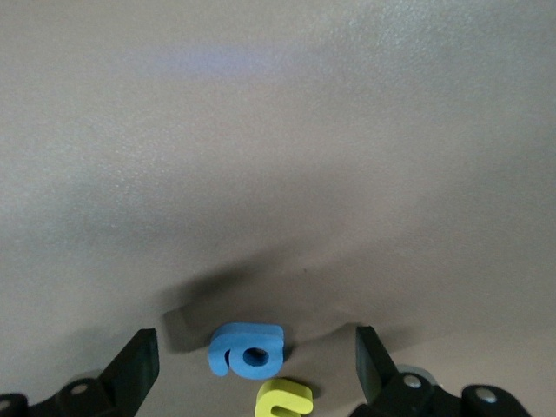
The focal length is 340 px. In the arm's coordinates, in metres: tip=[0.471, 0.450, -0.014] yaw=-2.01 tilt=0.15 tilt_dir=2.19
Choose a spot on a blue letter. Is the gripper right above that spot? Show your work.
Blue letter: at (248, 350)
Where the gripper would land: (257, 332)
Gap right in the picture: about -0.003 m
Gap up in the picture: about 0.000 m
Picture right, in the arm's axes = (cos(yaw), sin(yaw)) = (cos(-2.01), sin(-2.01)) = (-0.425, -0.905)
Picture up, in the arm's axes = (-sin(yaw), cos(yaw)) = (0.905, -0.425)
Move = gap right * picture right + gap up * picture up = -0.003 * (-0.425, -0.905) + 0.000 * (0.905, -0.425) = (0.001, 0.003) m
Target = tip + move = (0.471, 0.450) + (0.001, 0.003) = (0.472, 0.453) m
Distance to move = sqrt(0.001^2 + 0.003^2) = 0.003 m
Lined up (within 0.02 m)? 0.003 < 0.02, so yes
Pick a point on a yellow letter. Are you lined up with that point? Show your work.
Yellow letter: at (283, 399)
Where the gripper would land: (257, 332)
Gap right in the picture: about 0.012 m
Gap up in the picture: about -0.022 m
Picture right, in the arm's axes = (cos(yaw), sin(yaw)) = (cos(-2.01), sin(-2.01)) = (-0.425, -0.905)
Picture up, in the arm's axes = (-sin(yaw), cos(yaw)) = (0.905, -0.425)
Move = gap right * picture right + gap up * picture up = 0.012 * (-0.425, -0.905) + (-0.022) * (0.905, -0.425) = (-0.025, -0.002) m
Target = tip + move = (0.471, 0.450) + (-0.025, -0.002) = (0.446, 0.448) m
Distance to move = sqrt((-0.025)^2 + (-0.002)^2) = 0.025 m
Lined up (within 0.02 m)? 0.025 >= 0.02, so no
